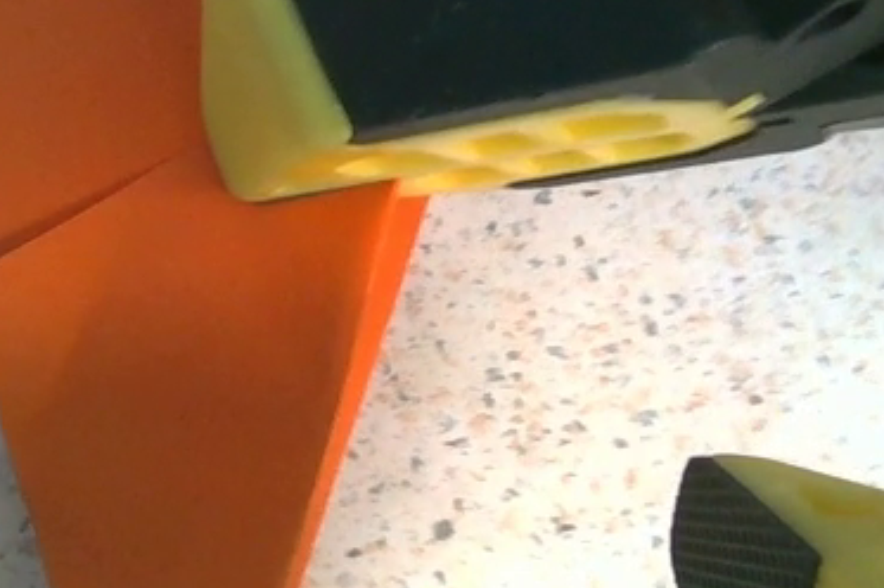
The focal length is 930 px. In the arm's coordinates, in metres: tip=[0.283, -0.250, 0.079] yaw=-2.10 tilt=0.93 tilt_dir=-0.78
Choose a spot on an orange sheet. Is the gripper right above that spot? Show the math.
Orange sheet: at (176, 335)
Going straight down, the gripper lands at: (235, 519)
Gap right in the image ≈ -0.010 m
Gap up in the image ≈ 0.024 m
Image right, in the arm's axes = (cos(yaw), sin(yaw)) = (cos(-2.10), sin(-2.10)) = (-0.505, -0.863)
Image up, in the arm's axes = (-sin(yaw), cos(yaw)) = (0.863, -0.505)
Move = gap right × image right + gap up × image up = -0.010 × (-0.505, -0.863) + 0.024 × (0.863, -0.505) = (0.026, -0.003) m
New position = tip + move = (0.283, -0.250) + (0.026, -0.003) = (0.309, -0.253) m
Distance to move = √(0.026² + (-0.003)²) = 0.026 m
Lined up (within 0.02 m)? 0.026 ≥ 0.02, so no
